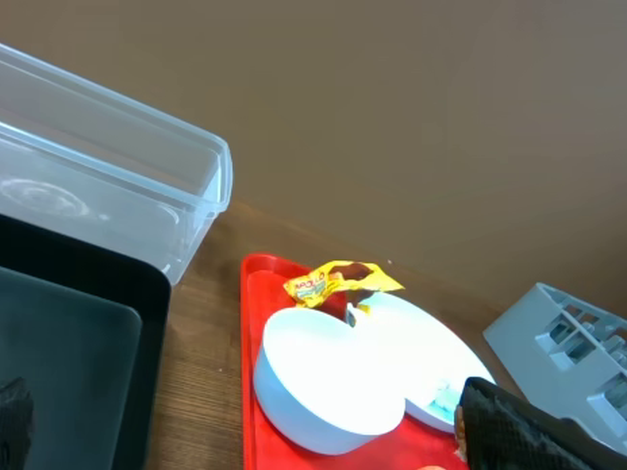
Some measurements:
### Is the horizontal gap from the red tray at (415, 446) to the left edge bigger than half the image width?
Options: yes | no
yes

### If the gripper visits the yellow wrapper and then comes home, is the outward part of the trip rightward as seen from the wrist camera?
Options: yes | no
yes

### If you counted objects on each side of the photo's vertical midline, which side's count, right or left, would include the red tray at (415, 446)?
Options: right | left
right

